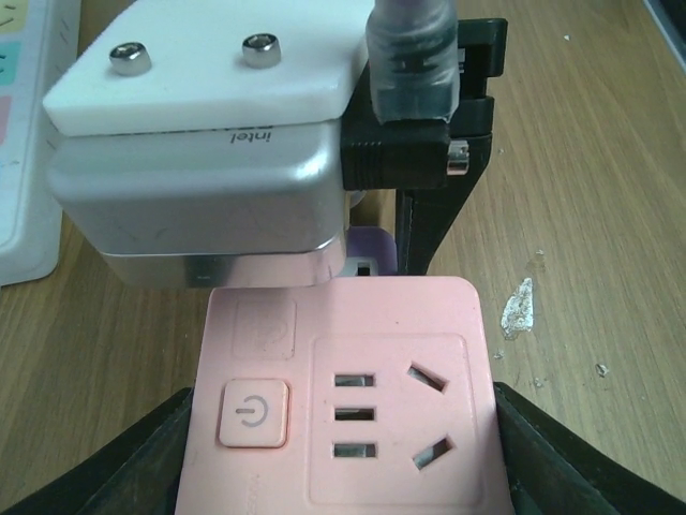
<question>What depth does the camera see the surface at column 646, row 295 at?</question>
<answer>Approx. 18.7 cm.</answer>
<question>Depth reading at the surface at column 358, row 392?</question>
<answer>Approx. 8.1 cm.</answer>
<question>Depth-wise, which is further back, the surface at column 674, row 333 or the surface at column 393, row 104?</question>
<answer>The surface at column 674, row 333.</answer>
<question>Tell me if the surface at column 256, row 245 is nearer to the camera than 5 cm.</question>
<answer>No.</answer>
